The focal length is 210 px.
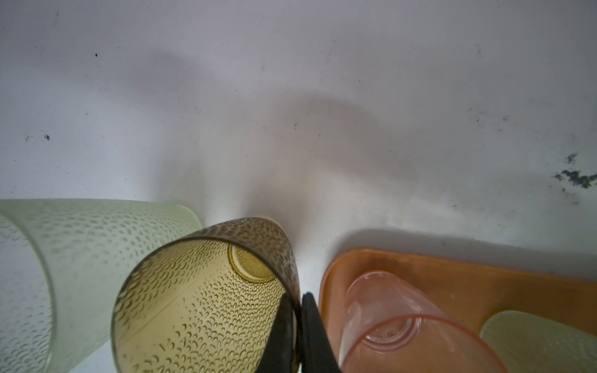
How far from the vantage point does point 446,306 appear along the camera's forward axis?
0.159 metres

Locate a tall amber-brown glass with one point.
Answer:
(200, 307)

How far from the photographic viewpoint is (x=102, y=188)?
0.199m

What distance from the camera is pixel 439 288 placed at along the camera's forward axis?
0.160 m

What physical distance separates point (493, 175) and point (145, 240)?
0.242 m

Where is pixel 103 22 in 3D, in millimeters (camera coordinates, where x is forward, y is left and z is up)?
(200, 186, 145)

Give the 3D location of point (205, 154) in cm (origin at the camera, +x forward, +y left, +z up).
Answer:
(18.6, 8.2, 2.4)

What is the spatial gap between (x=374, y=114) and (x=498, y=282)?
0.491 feet

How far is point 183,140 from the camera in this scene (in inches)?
7.44

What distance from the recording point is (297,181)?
0.176 metres

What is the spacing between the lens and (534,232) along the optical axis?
0.155m

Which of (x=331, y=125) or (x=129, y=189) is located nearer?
(x=331, y=125)

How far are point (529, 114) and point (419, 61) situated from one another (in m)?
0.087

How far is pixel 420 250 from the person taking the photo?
165mm

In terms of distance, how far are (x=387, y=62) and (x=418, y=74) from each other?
25mm

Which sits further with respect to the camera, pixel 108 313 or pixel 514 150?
pixel 514 150

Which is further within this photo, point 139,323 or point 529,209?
point 529,209

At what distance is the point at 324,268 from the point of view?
0.572 ft
